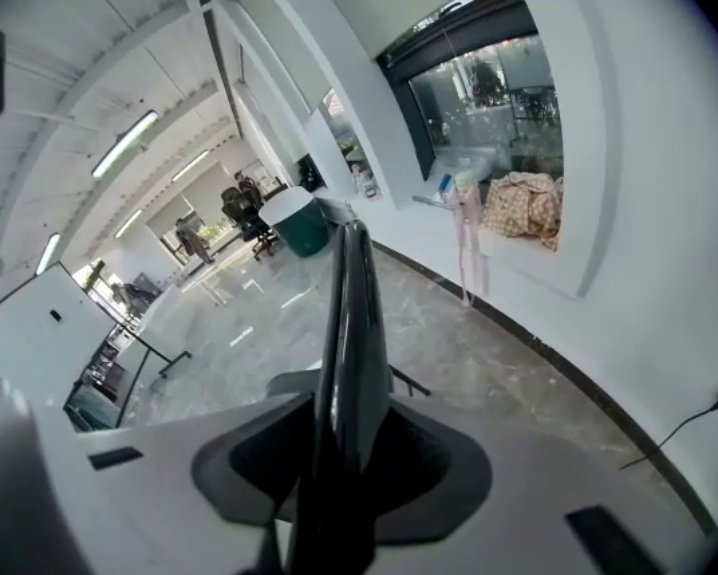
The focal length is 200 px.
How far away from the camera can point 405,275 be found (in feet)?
4.43

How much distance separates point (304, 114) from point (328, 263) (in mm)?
1345

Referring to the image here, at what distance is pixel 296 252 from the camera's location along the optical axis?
2256mm

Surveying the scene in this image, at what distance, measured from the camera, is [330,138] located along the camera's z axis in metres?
1.54

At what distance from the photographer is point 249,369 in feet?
4.18

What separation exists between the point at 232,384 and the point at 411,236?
157.9 cm

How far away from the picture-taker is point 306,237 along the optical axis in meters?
2.12

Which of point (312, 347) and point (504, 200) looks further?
point (312, 347)

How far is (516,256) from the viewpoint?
0.59 meters

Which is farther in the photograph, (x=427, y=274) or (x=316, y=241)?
(x=316, y=241)

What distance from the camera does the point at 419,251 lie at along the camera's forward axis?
1142 mm

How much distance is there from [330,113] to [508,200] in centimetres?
195.6

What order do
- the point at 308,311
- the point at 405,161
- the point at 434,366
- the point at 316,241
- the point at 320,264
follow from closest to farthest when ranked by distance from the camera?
the point at 434,366, the point at 405,161, the point at 308,311, the point at 320,264, the point at 316,241

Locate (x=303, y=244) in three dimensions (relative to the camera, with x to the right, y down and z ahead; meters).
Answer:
(-0.611, -0.481, 2.168)

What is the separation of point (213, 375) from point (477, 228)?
203.7cm

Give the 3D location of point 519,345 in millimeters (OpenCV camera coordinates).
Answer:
(680, 234, 733)

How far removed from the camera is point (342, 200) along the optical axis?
1726 millimetres

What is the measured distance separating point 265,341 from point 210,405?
664mm

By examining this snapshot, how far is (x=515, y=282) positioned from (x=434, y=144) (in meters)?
0.84

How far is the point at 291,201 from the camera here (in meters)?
2.27

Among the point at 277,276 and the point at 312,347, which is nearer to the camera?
the point at 312,347

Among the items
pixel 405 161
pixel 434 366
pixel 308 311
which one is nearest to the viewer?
pixel 434 366

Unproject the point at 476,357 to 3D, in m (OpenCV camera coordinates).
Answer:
(0.503, 0.290, 0.785)
